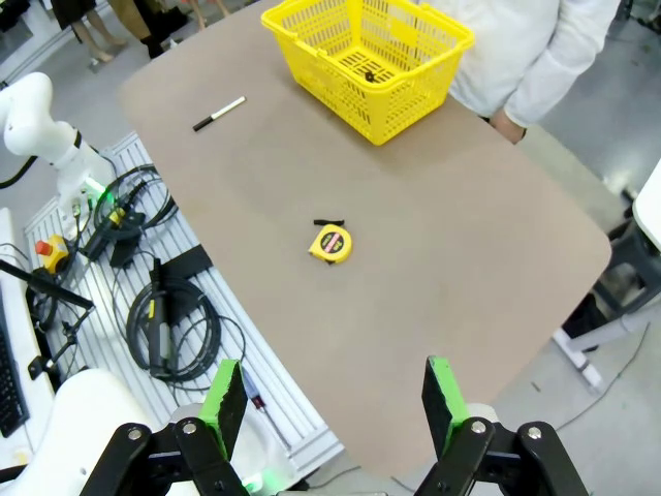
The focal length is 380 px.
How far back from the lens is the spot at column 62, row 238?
It's about 38.1 inches away.

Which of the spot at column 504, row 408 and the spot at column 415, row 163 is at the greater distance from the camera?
The spot at column 504, row 408 lies farther out.

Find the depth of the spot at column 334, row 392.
Estimated at 21.7 inches.

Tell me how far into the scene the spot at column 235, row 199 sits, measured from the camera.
Roughly 28.9 inches.

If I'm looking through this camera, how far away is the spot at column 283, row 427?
Somewhere near 26.5 inches.

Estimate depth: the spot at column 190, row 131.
Maybe 33.6 inches.

